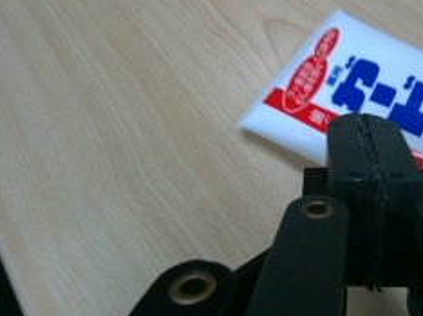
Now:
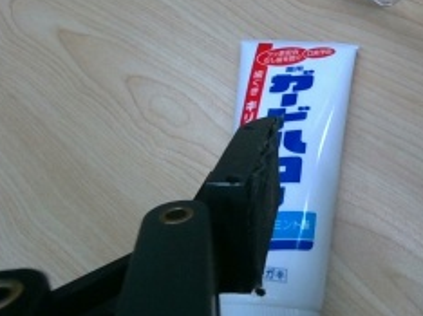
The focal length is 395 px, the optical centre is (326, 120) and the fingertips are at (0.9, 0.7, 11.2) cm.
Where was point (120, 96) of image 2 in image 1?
[256, 41]
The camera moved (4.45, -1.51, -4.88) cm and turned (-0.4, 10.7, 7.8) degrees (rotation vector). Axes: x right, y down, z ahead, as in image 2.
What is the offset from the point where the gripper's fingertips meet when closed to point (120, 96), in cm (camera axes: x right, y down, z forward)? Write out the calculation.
Match in image 1: (256, 41)
Lens distortion: small
Corrected for the turn = (256, 41) rotated by (0.4, -10.7, -7.8) degrees = (165, 50)
Parallax in y = 50 - 96 = -46 px
Pixels from centre = 50 - 120 = -70 px
Depth = (focal length * move down - pixels from centre * move ahead) / parallax = (395 * (-1.51) - (-70) * (-4.88)) / (-46) = (-596.45 - 341.6) / (-46) = -938.05 / (-46) = 20.4 cm
Right of the camera = (x - centre x) * depth / focal length = (120 - 326) * 20.4 / 395 = -10.6 cm
Down from the camera = (y - centre y) * depth / focal length = (96 - 120) * 20.4 / 395 = -1.2 cm
From the fingertips = (right, down, depth) - fingertips = (-10.6, -1.2, 20.4) - (0.9, 0.7, 11.2) = (-11.5, -1.9, 9.2) cm
Between the fingers? no
